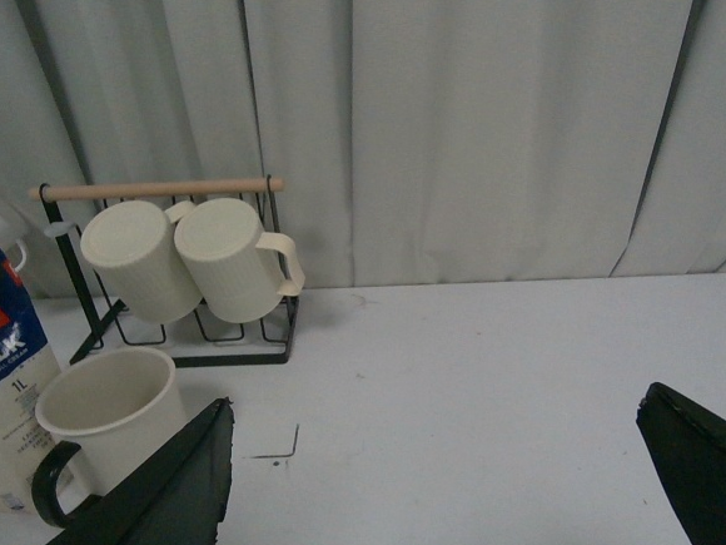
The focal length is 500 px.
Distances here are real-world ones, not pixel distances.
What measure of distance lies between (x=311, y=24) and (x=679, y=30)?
346 millimetres

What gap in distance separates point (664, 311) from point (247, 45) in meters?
0.540

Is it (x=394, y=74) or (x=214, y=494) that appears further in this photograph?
(x=394, y=74)

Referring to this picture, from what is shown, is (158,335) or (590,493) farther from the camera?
(158,335)

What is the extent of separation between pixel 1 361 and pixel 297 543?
232 mm

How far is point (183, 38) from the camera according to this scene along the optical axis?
0.466 meters

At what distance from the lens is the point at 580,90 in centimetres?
50.2

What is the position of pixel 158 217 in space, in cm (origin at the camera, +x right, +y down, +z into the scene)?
(-17.9, -4.8, 44.1)

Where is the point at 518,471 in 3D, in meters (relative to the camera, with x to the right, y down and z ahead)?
(0.124, 0.159, 0.388)

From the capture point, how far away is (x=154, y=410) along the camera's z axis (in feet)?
1.139

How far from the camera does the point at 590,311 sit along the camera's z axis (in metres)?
0.580

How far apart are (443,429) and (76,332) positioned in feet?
1.426

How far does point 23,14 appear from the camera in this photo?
1.574 ft

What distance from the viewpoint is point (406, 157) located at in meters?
0.532

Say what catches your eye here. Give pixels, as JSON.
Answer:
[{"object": "cup", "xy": [107, 415]}]

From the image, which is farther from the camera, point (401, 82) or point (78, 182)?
point (78, 182)

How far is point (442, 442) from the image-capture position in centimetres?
41.7

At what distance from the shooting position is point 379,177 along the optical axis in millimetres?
546
